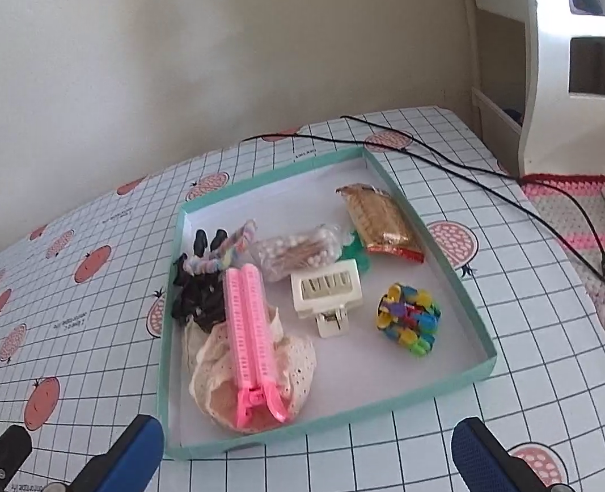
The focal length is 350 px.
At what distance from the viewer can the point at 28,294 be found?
1.502 feet

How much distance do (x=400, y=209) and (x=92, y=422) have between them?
352 millimetres

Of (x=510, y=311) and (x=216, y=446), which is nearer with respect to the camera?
(x=216, y=446)

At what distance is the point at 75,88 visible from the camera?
1.758ft

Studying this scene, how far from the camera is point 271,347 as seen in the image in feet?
0.709

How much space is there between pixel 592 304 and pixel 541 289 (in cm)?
5.0

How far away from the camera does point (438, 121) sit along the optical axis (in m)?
0.475

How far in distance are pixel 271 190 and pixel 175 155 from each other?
349 millimetres

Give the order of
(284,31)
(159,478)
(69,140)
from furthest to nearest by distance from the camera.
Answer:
(69,140)
(284,31)
(159,478)

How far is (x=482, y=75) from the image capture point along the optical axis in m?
0.511

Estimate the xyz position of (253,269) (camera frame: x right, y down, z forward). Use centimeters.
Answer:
(-3.3, 1.6, 23.6)

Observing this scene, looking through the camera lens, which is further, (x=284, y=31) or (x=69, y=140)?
(x=69, y=140)

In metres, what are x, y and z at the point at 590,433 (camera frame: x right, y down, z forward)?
(0.193, 0.110, 0.147)

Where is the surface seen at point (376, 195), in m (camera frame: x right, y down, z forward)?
(0.068, -0.048, 0.319)

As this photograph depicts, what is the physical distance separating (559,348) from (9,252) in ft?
3.341

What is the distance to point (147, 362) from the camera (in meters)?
0.285

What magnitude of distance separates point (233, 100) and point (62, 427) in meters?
0.567

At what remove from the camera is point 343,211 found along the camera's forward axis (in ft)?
1.174

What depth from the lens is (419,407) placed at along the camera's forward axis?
0.655 ft

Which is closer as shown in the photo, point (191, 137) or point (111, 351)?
point (111, 351)

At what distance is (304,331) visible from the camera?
0.867ft

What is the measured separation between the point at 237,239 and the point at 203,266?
0.035m

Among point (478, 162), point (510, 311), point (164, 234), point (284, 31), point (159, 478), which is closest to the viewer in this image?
point (159, 478)
